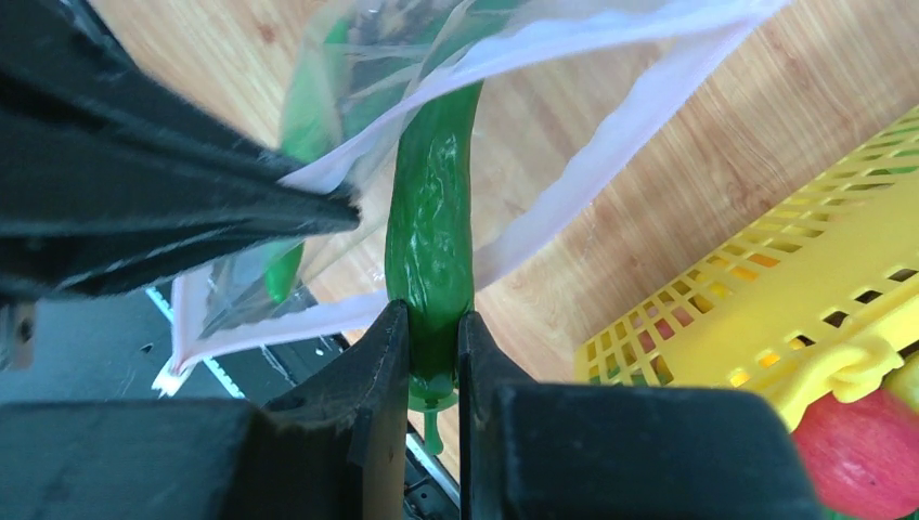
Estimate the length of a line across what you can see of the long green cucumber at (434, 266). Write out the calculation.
Physical size ≈ 2.7 cm
Edge pixels: (384, 265), (471, 268)
Apparent size = √((471 - 384)² + (268 - 265)²) = 87 px
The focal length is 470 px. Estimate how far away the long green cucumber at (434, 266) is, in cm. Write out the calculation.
Depth = focal length · physical size / apparent size = 470 · 2.7 / 87 = 14.6 cm
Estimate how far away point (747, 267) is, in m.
0.312
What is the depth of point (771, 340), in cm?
22.3
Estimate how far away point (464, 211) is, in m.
0.140
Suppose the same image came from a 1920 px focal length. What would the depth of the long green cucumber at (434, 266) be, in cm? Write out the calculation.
Depth = focal length · physical size / apparent size = 1920 · 2.7 / 87 = 59.6 cm
